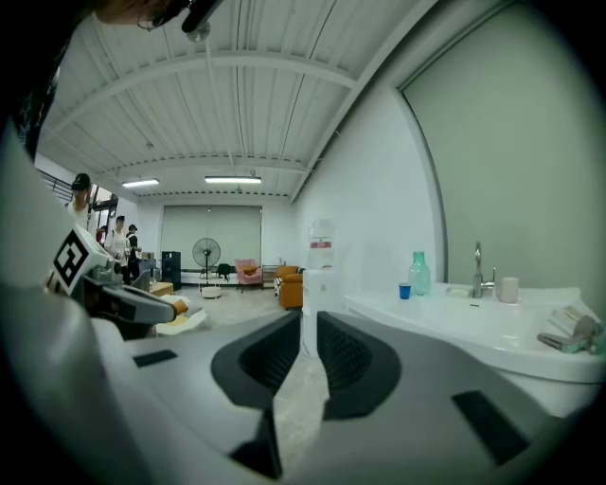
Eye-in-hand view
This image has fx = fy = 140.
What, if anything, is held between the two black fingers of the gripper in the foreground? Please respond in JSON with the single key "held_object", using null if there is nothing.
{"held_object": null}
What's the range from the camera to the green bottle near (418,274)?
0.65 m
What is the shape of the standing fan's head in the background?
The head of the standing fan is round.
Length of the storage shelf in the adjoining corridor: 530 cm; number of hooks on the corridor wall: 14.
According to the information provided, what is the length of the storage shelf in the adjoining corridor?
The storage shelf in the adjoining corridor is 530 cm long.
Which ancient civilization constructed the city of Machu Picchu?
Machu Picchu was constructed by the Inca civilization.
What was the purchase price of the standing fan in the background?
Cannot be determined from the photo.
